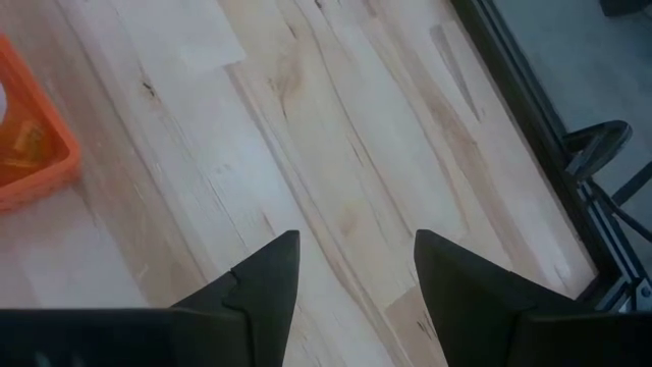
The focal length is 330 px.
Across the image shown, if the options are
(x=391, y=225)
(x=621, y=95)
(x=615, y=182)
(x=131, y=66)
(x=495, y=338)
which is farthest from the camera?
(x=621, y=95)

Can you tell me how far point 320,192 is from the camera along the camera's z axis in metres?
0.247

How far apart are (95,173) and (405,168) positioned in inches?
8.74

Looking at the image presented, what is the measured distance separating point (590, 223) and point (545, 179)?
58mm

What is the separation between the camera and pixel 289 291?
0.087 metres

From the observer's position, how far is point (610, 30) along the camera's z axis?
193.8cm

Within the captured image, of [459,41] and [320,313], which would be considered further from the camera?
[459,41]

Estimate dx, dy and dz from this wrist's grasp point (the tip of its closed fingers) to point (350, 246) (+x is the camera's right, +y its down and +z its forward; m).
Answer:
(0.007, 0.027, 0.138)

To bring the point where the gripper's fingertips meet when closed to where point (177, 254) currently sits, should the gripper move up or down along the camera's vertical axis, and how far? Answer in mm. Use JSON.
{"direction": "down", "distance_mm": 25}

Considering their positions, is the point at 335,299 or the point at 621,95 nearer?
the point at 335,299

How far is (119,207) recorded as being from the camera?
0.658 ft

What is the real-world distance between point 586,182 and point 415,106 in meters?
0.189

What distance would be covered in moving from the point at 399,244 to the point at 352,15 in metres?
0.202

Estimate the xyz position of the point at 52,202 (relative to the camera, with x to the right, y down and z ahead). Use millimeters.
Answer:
(-160, 10, 190)

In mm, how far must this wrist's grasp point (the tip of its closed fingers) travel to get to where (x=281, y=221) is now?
131

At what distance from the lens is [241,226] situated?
0.732 ft

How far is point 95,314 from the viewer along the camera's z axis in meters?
0.034

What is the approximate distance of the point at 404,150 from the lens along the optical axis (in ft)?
0.922

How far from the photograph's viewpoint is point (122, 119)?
0.693 ft

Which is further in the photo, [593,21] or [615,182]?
[593,21]

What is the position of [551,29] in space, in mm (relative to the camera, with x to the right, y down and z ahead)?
(1201, -836, 1749)

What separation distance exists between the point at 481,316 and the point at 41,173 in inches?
6.98

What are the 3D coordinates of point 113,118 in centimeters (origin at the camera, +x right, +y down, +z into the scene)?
(-13.7, -4.2, 21.0)

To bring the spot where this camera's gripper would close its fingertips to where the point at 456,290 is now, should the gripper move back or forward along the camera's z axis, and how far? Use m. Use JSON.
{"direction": "back", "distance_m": 0.031}

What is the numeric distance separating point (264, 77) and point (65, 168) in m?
0.145

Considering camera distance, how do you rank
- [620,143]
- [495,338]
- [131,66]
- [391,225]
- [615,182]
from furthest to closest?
[615,182] → [620,143] → [391,225] → [131,66] → [495,338]

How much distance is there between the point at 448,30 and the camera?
0.328 m
